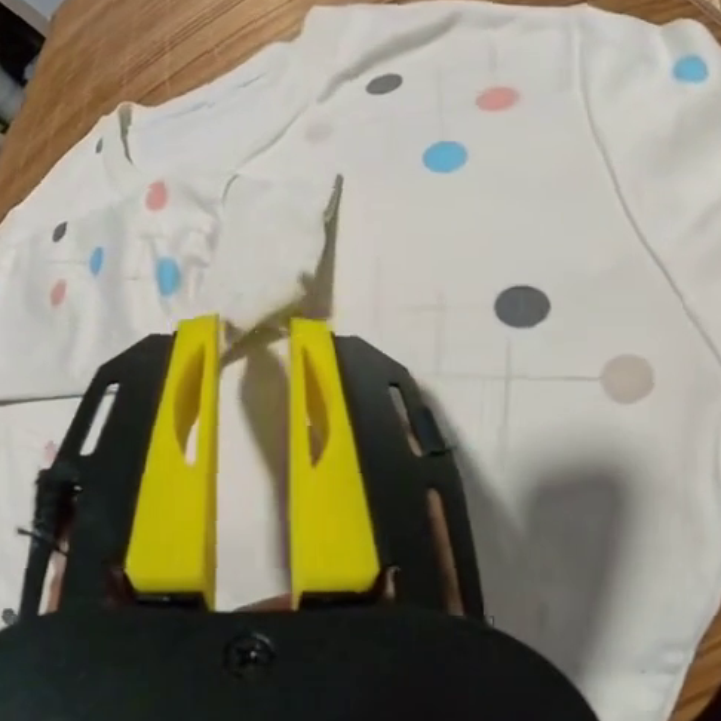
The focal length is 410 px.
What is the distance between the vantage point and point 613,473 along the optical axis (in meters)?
0.172

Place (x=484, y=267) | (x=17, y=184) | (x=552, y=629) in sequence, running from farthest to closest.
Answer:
(x=17, y=184)
(x=484, y=267)
(x=552, y=629)

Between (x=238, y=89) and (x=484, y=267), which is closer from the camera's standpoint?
(x=484, y=267)

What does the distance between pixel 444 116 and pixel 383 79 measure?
6.7 cm

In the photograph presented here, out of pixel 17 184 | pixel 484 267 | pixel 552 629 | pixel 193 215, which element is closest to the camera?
pixel 552 629

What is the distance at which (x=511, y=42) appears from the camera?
0.767ft

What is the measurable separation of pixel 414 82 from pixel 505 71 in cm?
6.5

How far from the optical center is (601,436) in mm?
178

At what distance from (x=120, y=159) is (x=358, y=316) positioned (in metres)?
0.343

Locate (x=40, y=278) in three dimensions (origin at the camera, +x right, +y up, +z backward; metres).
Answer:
(-0.337, 0.088, -0.344)

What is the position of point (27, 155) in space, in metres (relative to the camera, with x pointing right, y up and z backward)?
(-0.554, 0.359, -0.493)

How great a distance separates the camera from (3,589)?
263 mm

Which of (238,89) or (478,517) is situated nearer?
(478,517)

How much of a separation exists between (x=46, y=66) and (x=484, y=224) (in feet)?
3.585

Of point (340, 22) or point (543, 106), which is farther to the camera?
point (340, 22)

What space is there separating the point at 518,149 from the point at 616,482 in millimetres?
183

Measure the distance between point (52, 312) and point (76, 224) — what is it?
0.096m

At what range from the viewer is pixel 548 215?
20.6 centimetres

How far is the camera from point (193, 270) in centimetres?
26.4

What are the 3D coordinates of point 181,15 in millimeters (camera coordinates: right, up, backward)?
(-232, 508, -433)

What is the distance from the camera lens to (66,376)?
0.302 m

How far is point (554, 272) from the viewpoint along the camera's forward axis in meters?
0.200

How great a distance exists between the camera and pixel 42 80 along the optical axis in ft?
1.978
